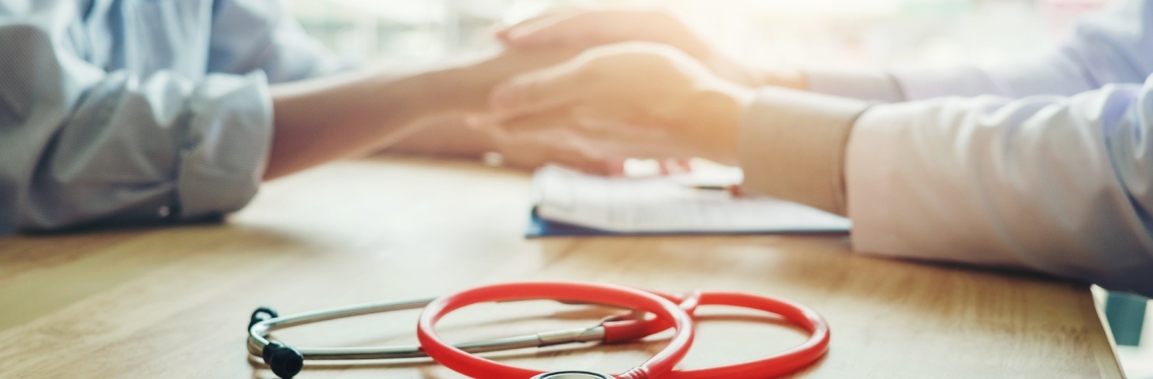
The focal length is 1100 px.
How far is the blue clipboard edge from me, looking through this camera, in mm? Use a full sentence.
The blue clipboard edge appears at a camera distance of 822 mm.

